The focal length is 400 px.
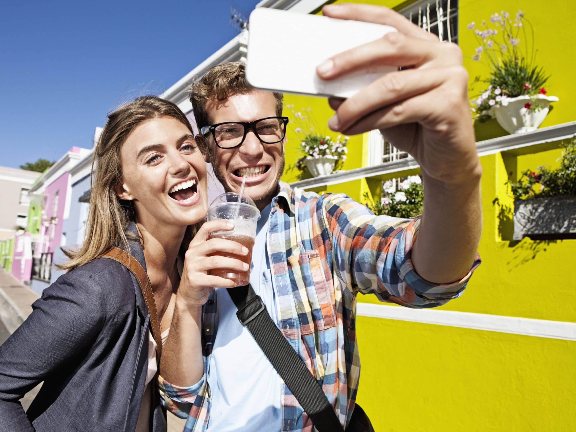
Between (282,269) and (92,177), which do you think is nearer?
(282,269)

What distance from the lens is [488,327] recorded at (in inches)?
134

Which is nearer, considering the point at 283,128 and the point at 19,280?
the point at 283,128

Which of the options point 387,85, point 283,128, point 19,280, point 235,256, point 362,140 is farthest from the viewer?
point 19,280

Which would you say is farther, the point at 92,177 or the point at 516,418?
the point at 516,418

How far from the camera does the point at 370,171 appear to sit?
4.52 metres

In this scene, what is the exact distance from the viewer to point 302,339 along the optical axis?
149 cm

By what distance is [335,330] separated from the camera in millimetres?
1466

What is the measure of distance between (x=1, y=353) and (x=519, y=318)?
343 cm

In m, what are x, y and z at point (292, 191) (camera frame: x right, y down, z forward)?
(0.02, -0.11, 1.79)

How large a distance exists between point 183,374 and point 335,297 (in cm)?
68

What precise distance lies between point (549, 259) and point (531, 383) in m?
0.95

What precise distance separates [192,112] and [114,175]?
5.75 metres

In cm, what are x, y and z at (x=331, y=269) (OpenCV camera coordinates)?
(17, 21, 153)

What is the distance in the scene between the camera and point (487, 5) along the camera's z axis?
3878 mm

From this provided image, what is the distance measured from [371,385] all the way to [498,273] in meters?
1.76

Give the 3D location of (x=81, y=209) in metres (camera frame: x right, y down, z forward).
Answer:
(-7.43, -0.22, 13.96)

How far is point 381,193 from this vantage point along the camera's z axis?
4794 millimetres

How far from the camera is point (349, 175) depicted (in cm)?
478

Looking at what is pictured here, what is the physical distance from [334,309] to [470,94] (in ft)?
10.2

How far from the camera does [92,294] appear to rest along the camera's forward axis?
150cm

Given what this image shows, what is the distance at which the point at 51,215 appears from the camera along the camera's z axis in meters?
19.2

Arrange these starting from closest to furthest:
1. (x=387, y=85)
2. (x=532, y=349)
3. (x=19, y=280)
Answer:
1. (x=387, y=85)
2. (x=532, y=349)
3. (x=19, y=280)
